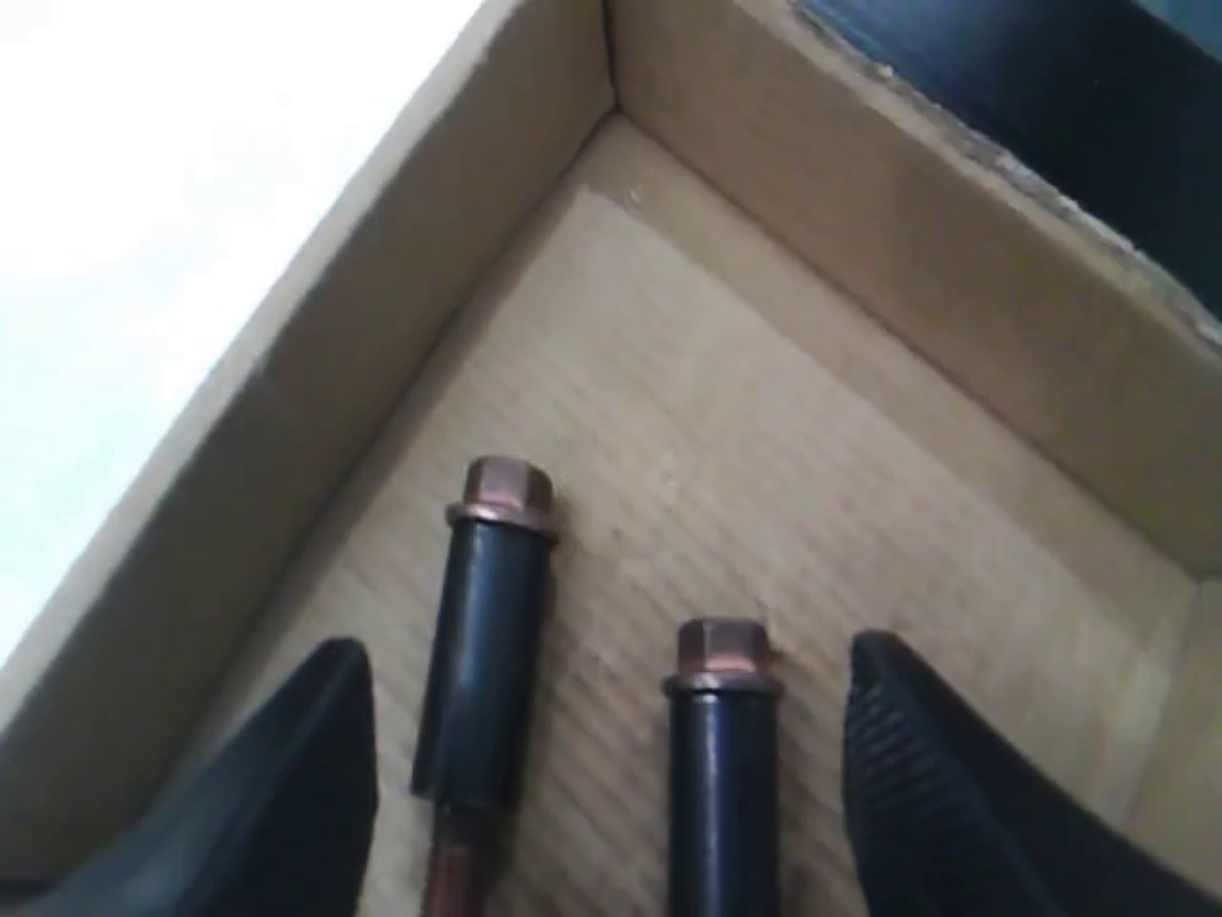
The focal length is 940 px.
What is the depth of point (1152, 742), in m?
0.151
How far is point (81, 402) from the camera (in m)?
0.156
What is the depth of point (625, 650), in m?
0.154
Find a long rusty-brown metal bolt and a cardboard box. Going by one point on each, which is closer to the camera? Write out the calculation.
Long rusty-brown metal bolt: at (503, 520), depth ~ 14.4 cm
Cardboard box: at (837, 383), depth ~ 16.9 cm
Compare the depths: 14.4 < 16.9
Closer to the camera: long rusty-brown metal bolt
